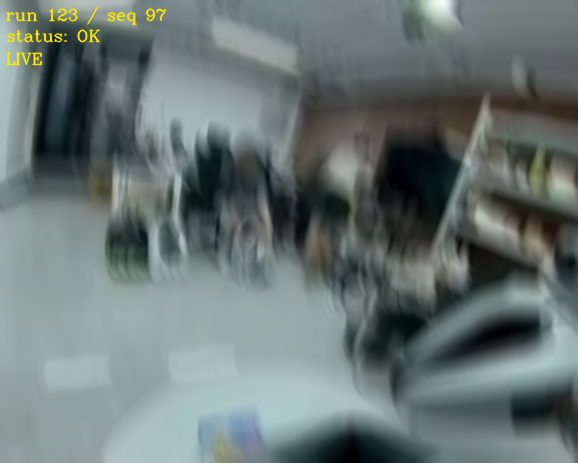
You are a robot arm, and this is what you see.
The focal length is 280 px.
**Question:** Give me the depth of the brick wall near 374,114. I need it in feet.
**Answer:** Maybe 13.2 ft.

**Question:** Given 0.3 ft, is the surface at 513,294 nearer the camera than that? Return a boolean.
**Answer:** false

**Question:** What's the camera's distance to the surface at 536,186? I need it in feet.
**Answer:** The camera is 4.8 ft from the surface at 536,186.

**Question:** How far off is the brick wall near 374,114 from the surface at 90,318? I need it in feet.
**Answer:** I'd say 13.6 ft.

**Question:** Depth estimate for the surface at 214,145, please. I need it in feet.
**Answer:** It's roughly 9.6 ft from the lens.

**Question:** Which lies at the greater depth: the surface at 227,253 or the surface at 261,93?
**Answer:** The surface at 261,93 is deeper.

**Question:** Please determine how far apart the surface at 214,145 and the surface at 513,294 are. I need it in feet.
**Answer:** I get 10.1 ft.

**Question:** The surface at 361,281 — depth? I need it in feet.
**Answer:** Its depth is about 9.3 ft.

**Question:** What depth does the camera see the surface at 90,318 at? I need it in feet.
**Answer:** The camera is 4.8 ft from the surface at 90,318.

